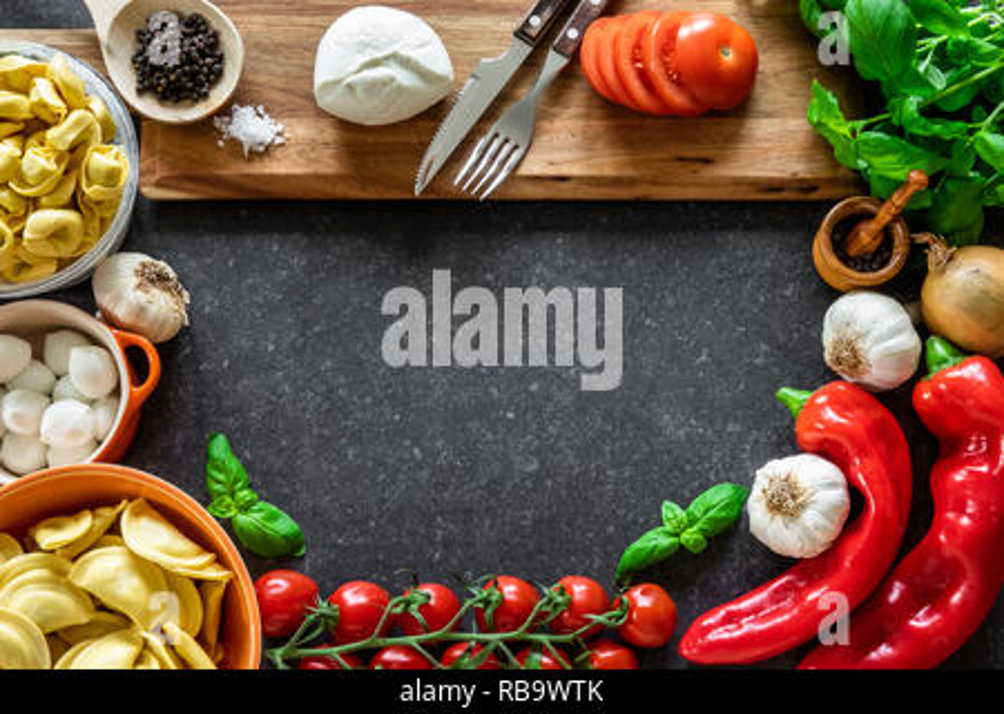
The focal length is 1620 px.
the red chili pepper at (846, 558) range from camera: 873 millimetres
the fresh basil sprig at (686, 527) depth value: 897 millimetres
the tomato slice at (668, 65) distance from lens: 883 millimetres
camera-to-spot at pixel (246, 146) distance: 905 millimetres
